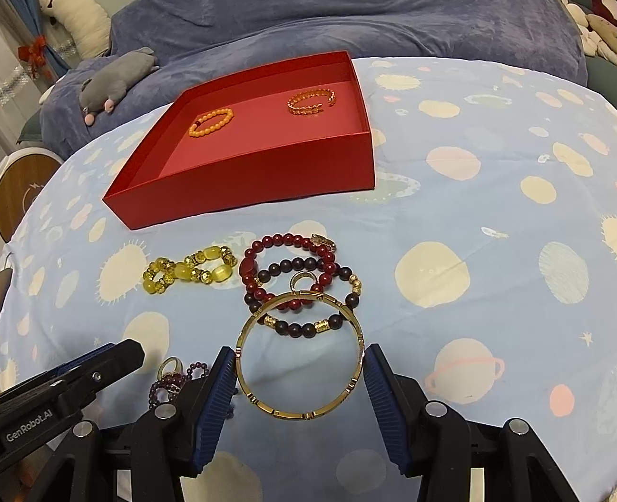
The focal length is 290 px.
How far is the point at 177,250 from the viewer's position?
229 millimetres

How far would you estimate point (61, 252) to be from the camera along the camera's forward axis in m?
0.290

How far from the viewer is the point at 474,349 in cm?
13.4

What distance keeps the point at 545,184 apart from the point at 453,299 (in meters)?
0.155

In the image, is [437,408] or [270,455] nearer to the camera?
[437,408]

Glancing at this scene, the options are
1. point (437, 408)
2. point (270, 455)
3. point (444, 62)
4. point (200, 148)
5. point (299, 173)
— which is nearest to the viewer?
point (437, 408)

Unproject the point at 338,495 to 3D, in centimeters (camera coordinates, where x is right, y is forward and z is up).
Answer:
(1.6, 10.5, -11.6)

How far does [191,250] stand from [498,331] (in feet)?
0.731

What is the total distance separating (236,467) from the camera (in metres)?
0.122

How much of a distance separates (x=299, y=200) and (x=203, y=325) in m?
0.118

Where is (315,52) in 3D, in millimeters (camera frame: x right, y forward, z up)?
(24, 749, 606)

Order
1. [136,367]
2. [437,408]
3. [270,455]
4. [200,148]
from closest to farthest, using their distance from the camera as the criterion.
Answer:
[437,408] → [270,455] → [136,367] → [200,148]

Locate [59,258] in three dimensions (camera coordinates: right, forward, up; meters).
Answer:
(-0.324, 0.284, 0.001)

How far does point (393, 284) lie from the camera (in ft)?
0.556

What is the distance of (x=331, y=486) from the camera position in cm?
10.9

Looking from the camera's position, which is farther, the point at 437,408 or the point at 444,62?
the point at 444,62

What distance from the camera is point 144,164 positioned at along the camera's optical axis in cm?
28.8

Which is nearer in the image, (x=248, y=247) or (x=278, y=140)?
(x=248, y=247)

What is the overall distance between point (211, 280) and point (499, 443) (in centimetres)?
19.1

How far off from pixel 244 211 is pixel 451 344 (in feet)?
0.595

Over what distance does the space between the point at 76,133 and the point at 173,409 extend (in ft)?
4.582

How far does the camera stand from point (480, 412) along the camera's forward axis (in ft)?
0.373

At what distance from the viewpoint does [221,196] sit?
22.9 cm
